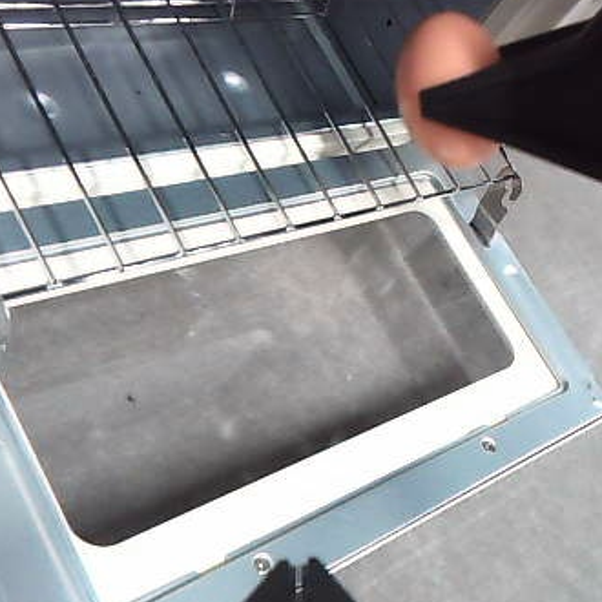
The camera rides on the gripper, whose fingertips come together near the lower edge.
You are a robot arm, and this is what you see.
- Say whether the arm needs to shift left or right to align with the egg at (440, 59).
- Right, as far as I can tell.
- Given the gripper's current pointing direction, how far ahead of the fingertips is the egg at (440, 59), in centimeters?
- Roughly 22.4 cm ahead of the tips.
